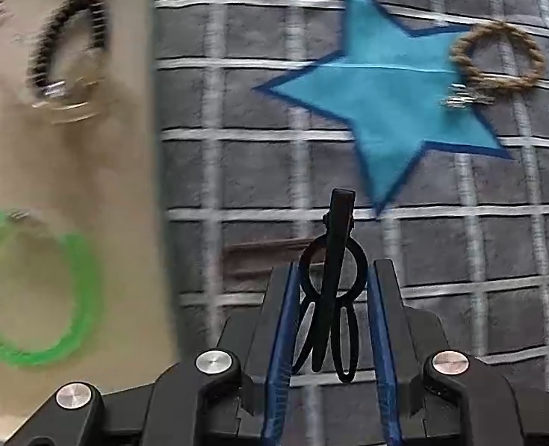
[request] What distance is the silver charm at (468,95) from the camera at?
[reply] 23.0 centimeters
[request] Estimate how far from the lens the point at (398,184) is.
[reply] 22.3 centimeters
[request] Taking depth into account, what's the distance between the point at (211,438) and the silver charm at (468,95)?
[reply] 22.5 centimeters
[request] What's the depth to the point at (476,212)?
[reply] 22.2 centimeters
[request] distance from camera to the point at (274,341)?
[reply] 8.8 centimeters
[request] Depth reading at the point at (407,22)?
[reply] 23.9 centimeters
[request] Out of the point at (182,158) and the point at (211,438), which is closer in?
[reply] the point at (211,438)
